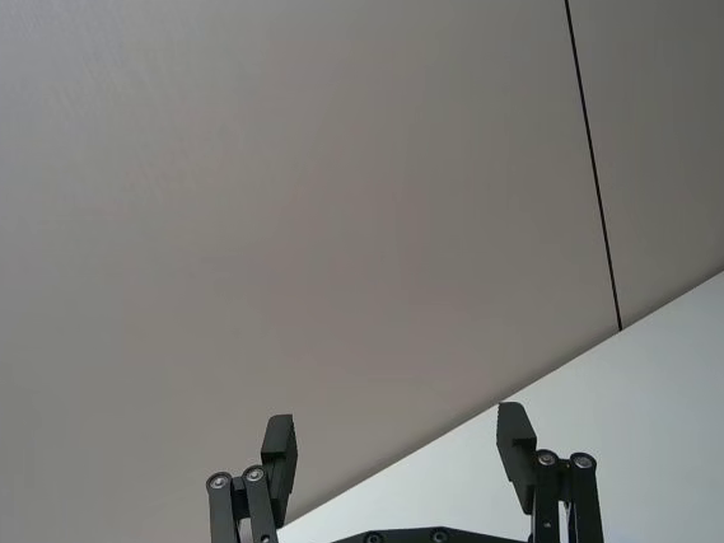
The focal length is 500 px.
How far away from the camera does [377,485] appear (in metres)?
0.379

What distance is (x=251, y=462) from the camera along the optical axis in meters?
0.416

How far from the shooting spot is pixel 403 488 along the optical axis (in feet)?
1.211

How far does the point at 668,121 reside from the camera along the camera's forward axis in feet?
1.852

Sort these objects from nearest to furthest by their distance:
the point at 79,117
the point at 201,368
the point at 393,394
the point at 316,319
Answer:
the point at 79,117 → the point at 201,368 → the point at 316,319 → the point at 393,394

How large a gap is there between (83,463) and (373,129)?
1.098 feet

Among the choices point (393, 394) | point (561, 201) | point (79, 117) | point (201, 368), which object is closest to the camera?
point (79, 117)

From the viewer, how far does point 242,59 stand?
0.359m

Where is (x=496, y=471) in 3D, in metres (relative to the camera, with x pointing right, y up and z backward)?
(0.098, -0.145, -0.362)

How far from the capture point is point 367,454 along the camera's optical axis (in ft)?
1.522

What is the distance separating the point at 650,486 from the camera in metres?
0.322

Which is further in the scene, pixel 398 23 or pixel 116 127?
pixel 398 23

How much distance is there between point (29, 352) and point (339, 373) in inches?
9.03

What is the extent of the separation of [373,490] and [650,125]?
0.488m

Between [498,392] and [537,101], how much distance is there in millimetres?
295

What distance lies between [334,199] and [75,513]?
0.991 ft

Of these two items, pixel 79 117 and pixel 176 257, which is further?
pixel 176 257

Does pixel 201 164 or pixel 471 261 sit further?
pixel 471 261

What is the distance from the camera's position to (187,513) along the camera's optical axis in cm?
40.0

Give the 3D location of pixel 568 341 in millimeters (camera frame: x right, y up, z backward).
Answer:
(230, -78, -555)

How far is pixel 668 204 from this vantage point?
589 mm

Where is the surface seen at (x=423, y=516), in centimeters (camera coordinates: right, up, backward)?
(4.2, -16.9, -34.3)

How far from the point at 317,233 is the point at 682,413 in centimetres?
30.8
